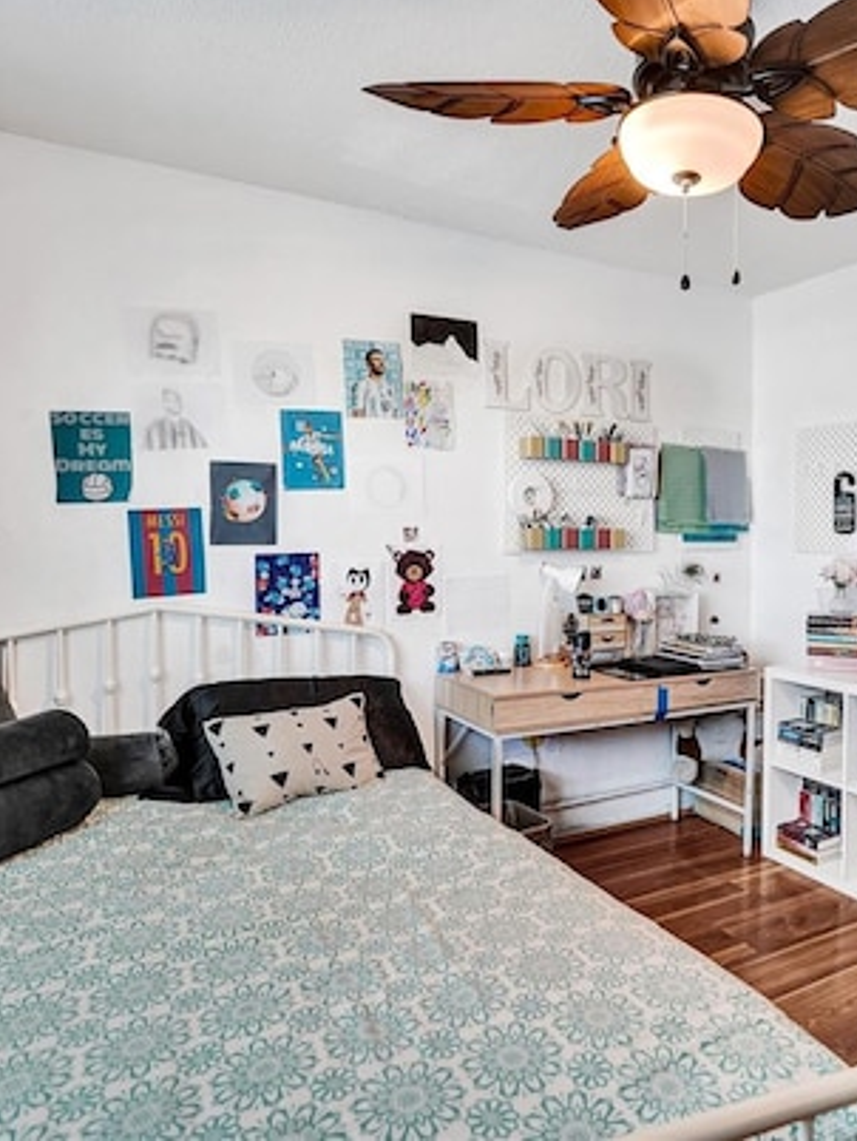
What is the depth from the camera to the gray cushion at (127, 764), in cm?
217.8
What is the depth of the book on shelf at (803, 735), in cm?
296.5
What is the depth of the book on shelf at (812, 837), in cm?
292.4
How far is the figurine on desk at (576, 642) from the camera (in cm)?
302.1
